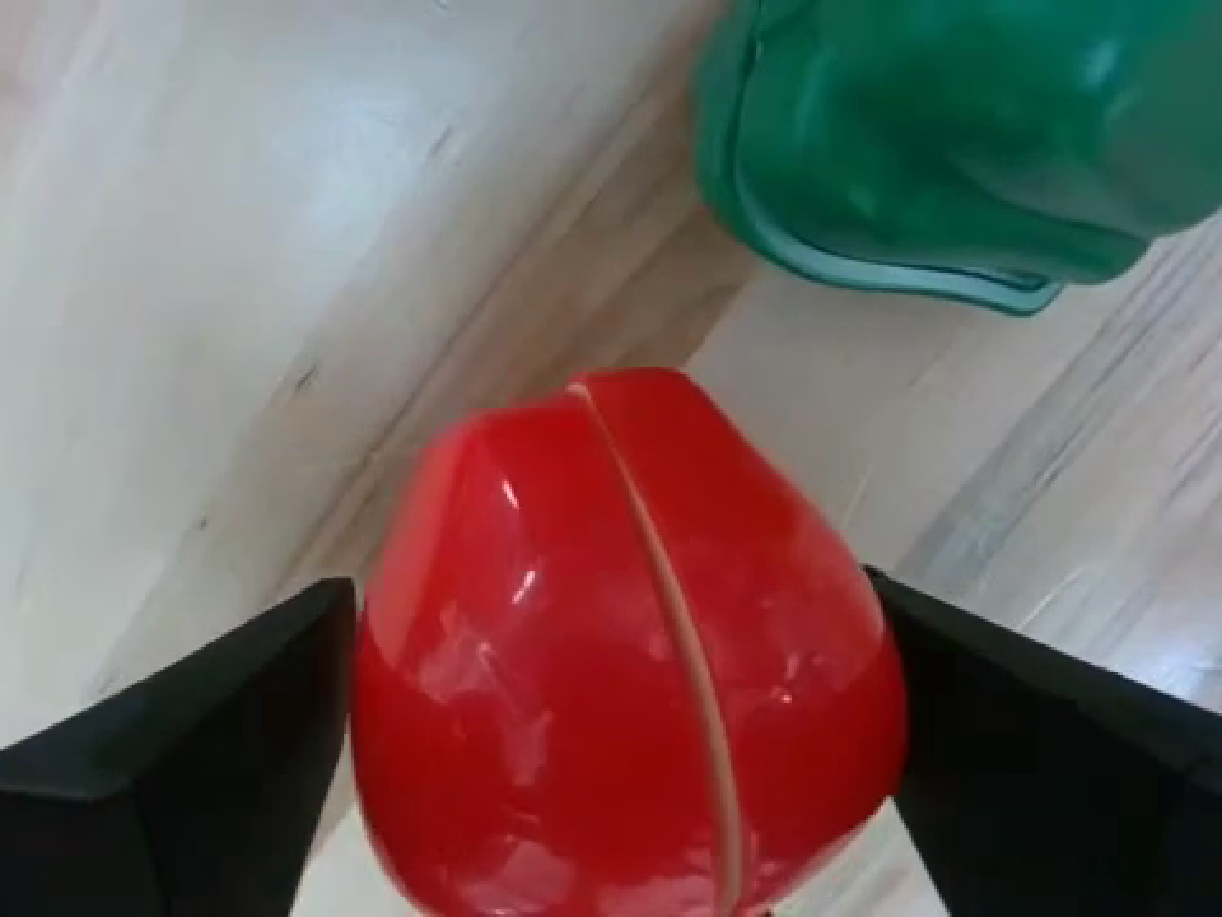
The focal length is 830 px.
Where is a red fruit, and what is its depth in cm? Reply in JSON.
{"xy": [635, 729], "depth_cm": 7.2}
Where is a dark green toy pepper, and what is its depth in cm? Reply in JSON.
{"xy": [961, 149], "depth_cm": 7.1}
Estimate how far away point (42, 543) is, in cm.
11.8
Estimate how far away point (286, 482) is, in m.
0.116
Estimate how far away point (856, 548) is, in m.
0.120
